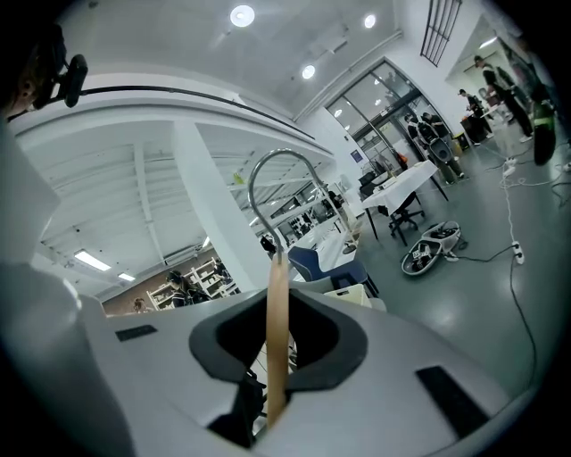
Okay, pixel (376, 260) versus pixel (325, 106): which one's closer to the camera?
Pixel (376, 260).
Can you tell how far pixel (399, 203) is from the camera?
1.37 meters.
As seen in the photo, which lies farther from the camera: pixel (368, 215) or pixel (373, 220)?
Pixel (373, 220).
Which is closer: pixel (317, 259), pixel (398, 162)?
Pixel (317, 259).
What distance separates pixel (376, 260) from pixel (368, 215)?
0.78 meters.
